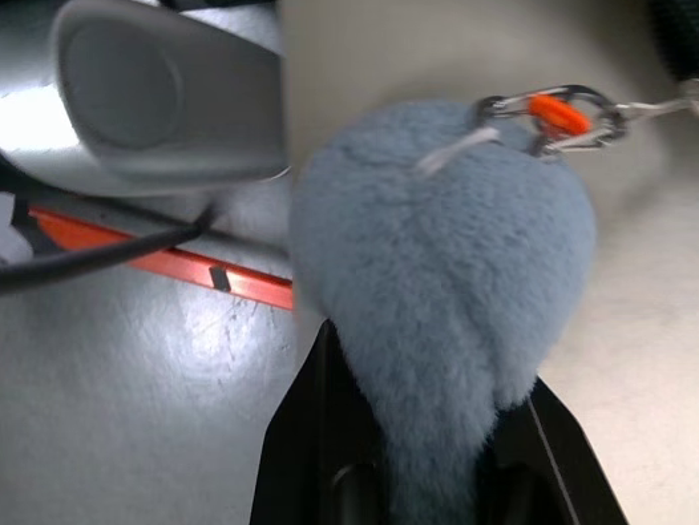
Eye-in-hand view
The distance from the clip located at (556,110) to the grey fluffy pom-pom located at (449,274) is 1.5 inches.
Of pixel (327,441) and the clip located at (556,110), nearest the camera position is pixel (327,441).
Ranking the grey fluffy pom-pom located at (449,274) and pixel (9,324) by depth, the farther comes out as pixel (9,324).
